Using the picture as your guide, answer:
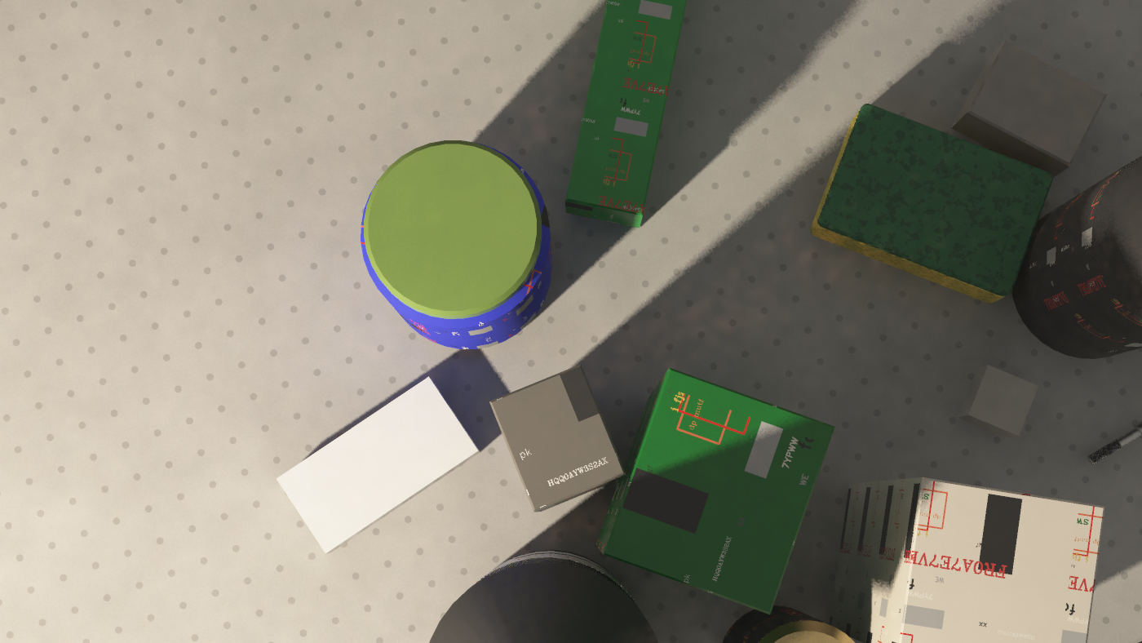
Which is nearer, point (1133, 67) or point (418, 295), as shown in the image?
point (418, 295)

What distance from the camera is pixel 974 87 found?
94.9 cm

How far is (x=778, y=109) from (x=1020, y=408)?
185 mm

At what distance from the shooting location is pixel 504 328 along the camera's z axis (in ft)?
2.906

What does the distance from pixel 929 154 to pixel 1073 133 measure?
0.068 metres

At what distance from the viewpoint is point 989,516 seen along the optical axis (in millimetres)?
744

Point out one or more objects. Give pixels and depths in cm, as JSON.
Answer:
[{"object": "box", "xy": [557, 438], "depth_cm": 74.4}, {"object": "bolt", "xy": [1117, 444], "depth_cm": 93.7}]

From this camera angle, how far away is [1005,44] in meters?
0.920

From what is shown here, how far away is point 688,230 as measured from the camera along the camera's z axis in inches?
37.50

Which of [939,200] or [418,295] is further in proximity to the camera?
[939,200]

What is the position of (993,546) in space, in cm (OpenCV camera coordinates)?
(16.0, 8.5, 74.2)

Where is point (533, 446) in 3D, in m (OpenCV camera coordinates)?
(-0.014, 0.047, 0.744)

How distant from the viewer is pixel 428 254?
2.668ft

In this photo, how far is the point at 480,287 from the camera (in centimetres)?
81.2

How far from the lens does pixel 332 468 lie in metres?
0.919

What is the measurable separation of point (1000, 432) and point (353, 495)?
1.008 feet

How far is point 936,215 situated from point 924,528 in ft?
0.716
